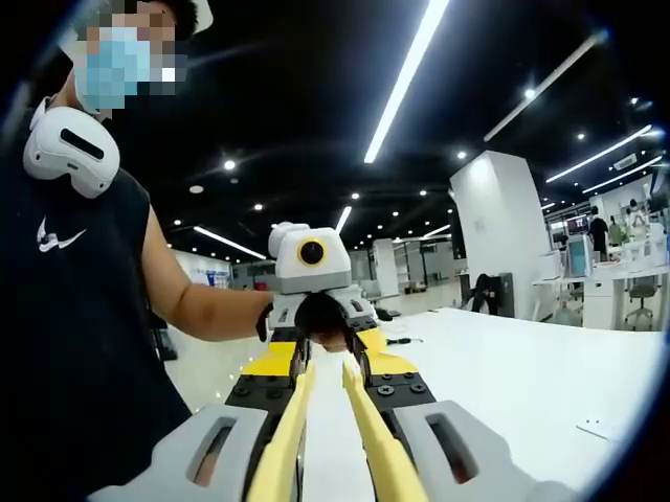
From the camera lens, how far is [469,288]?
119.37 inches

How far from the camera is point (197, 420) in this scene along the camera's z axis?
0.146 ft

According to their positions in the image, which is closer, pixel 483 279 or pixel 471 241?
pixel 483 279

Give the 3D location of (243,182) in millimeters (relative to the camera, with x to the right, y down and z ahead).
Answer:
(-1358, -1152, 3129)

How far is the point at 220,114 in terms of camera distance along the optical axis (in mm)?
1768

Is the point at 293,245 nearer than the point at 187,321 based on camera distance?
Yes

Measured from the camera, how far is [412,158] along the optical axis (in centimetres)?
285.6

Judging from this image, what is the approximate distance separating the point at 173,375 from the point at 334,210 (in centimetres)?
419.4

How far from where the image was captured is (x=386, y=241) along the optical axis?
6.056 metres

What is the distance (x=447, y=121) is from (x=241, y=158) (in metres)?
2.672

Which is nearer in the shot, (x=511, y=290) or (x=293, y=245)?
(x=293, y=245)

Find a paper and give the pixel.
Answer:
(597,426)

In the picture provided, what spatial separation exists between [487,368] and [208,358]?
3.863 metres

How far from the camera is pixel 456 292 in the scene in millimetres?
4690

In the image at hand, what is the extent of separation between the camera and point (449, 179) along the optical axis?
10.627ft

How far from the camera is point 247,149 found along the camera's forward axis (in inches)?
95.20

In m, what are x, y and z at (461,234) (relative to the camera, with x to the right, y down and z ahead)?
(2.206, -0.363, 3.263)

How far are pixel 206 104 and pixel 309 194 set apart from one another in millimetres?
2381
